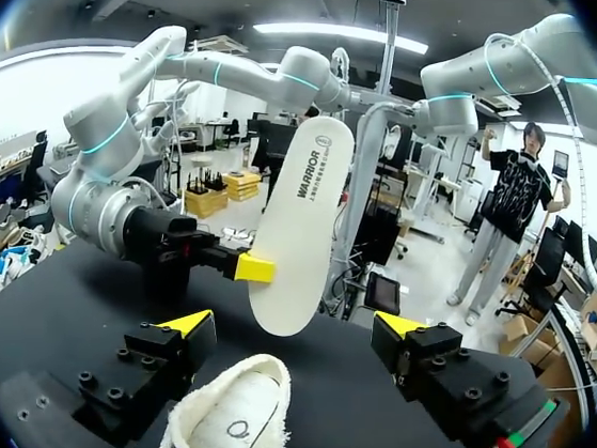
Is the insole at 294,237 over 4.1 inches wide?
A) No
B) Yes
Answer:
A)
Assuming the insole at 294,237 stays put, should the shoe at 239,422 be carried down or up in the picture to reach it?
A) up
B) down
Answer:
A)
